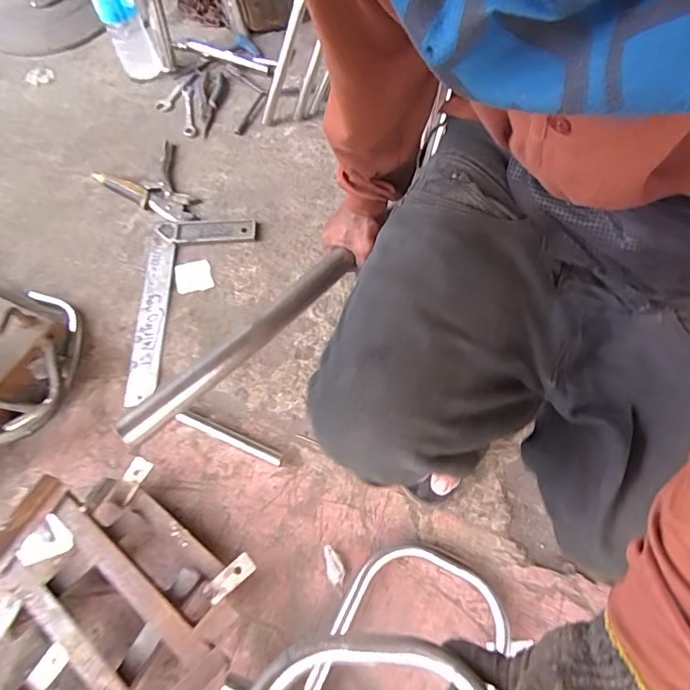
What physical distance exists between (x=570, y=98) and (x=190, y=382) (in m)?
0.479

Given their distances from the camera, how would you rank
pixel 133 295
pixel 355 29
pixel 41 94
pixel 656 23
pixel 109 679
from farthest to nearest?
1. pixel 41 94
2. pixel 133 295
3. pixel 109 679
4. pixel 355 29
5. pixel 656 23

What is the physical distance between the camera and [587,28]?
0.450 feet

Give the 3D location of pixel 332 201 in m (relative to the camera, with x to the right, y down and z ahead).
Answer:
(-0.024, -0.285, 0.981)

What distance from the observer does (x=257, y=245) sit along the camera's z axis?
0.936 meters

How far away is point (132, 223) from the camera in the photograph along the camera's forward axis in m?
0.975

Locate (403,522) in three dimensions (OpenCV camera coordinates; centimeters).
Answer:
(8.1, 24.0, 70.3)

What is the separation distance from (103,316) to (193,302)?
14.7cm

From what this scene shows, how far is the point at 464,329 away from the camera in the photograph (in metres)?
0.361

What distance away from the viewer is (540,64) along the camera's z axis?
15.2 centimetres

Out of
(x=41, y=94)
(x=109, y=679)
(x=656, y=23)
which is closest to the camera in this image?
(x=656, y=23)

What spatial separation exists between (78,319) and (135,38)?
2.193ft

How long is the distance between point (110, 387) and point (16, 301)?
8.83 inches

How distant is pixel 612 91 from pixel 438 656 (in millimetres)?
393

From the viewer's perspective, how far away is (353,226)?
2.070 ft

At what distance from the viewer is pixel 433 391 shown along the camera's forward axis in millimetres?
351

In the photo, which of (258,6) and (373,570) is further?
(258,6)

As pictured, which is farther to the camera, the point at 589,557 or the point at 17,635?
the point at 17,635

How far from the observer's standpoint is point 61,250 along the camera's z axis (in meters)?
0.950

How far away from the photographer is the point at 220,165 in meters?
1.030

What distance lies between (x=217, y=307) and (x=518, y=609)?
637 mm

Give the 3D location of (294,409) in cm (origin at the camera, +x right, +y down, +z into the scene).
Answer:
(-7.6, 9.7, 79.1)
